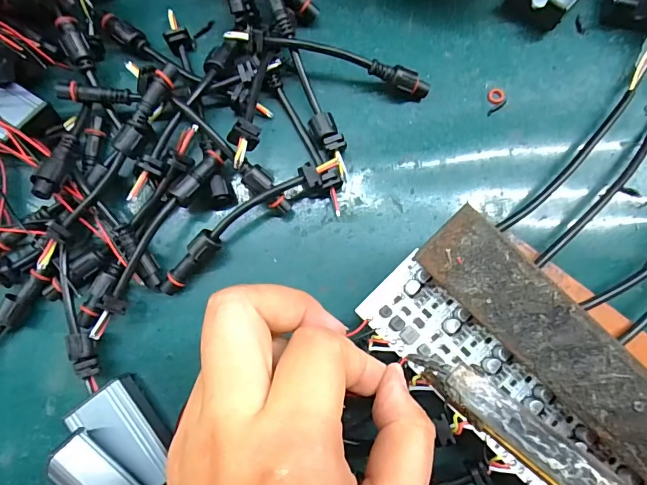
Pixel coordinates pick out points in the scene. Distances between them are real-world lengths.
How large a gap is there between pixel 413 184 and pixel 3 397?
0.744ft

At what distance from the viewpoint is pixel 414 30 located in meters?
0.24

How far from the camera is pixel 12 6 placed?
0.740 feet

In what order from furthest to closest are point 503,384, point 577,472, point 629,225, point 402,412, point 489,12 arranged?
point 489,12, point 629,225, point 503,384, point 402,412, point 577,472

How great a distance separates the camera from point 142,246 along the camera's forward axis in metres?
0.20

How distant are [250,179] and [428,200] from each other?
0.09 meters

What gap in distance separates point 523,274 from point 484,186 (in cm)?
6.9

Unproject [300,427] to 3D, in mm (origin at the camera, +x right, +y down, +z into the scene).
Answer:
(-7, 53, 123)

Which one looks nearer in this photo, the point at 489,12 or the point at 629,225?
the point at 629,225

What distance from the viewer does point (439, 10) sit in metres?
0.24

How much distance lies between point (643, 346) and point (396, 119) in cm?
16.0

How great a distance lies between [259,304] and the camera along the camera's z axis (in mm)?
150

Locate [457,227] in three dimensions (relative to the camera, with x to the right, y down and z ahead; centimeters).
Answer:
(5.4, -0.6, 17.6)

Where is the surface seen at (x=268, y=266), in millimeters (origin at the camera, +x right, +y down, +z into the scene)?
(-28, 12, 218)

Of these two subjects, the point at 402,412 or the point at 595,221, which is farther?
the point at 595,221

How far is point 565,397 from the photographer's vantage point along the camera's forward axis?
172 mm

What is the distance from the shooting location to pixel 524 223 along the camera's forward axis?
0.22m

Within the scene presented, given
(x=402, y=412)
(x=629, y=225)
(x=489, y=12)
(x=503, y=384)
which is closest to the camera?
(x=402, y=412)

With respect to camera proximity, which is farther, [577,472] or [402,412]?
[402,412]

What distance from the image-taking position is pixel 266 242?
22.1cm

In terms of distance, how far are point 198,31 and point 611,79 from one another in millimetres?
228

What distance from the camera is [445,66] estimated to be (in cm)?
23.7

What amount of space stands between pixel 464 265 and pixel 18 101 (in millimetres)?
226
